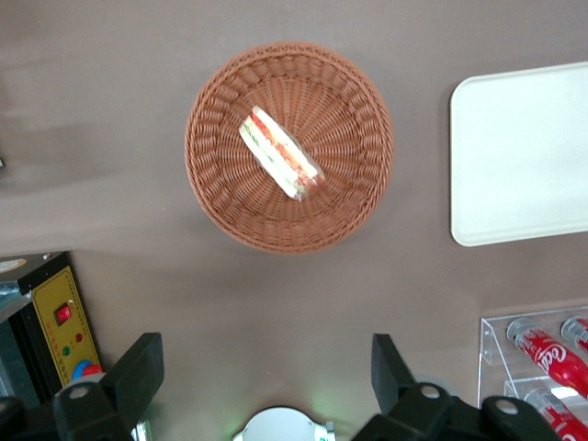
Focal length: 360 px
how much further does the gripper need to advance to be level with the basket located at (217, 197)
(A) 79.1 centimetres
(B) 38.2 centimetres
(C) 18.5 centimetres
(B)

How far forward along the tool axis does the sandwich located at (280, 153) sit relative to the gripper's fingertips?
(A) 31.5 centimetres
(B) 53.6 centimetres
(A)

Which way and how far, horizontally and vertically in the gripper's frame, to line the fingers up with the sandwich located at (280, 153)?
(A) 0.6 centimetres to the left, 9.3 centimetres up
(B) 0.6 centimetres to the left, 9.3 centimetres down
(A)

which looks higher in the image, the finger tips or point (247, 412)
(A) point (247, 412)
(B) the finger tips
(B)

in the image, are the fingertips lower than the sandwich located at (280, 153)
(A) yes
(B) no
(A)

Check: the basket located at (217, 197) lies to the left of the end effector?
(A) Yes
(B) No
(A)

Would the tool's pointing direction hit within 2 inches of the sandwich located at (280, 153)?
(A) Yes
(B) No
(B)

